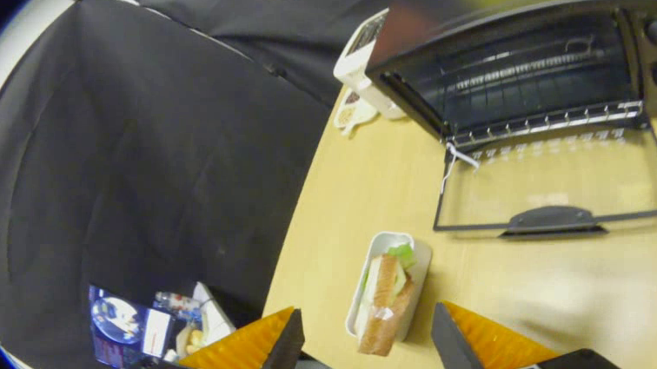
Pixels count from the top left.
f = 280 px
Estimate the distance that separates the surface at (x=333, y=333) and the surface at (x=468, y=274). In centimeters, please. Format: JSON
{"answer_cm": 22.0}
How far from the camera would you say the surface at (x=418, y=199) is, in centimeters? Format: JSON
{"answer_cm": 37.9}
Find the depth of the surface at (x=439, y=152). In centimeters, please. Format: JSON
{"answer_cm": 39.5}
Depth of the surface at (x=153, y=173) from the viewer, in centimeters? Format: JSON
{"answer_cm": 82.5}
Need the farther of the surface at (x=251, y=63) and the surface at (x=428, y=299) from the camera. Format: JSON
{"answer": "surface at (x=251, y=63)"}
